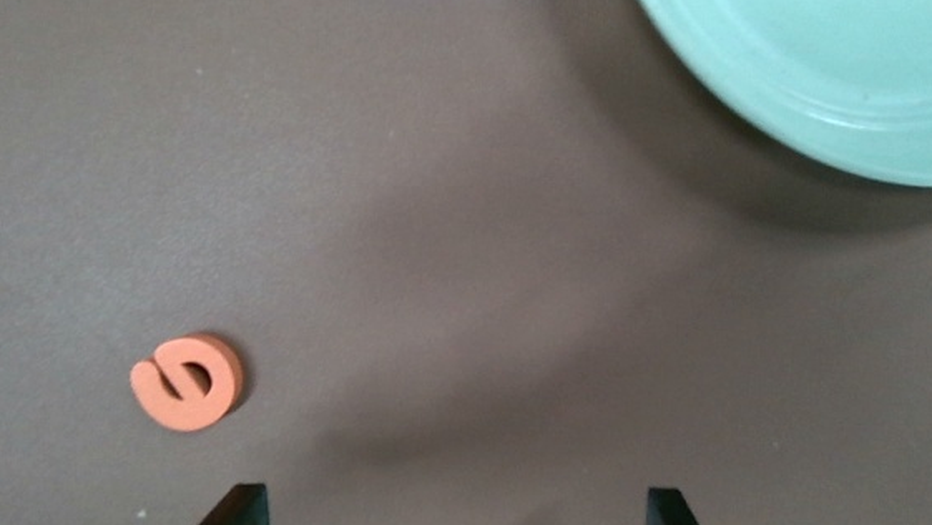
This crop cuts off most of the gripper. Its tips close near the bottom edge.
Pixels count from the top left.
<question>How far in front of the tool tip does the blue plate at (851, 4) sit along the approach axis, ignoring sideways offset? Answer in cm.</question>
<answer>3.5</answer>
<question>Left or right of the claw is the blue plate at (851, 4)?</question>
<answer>right</answer>
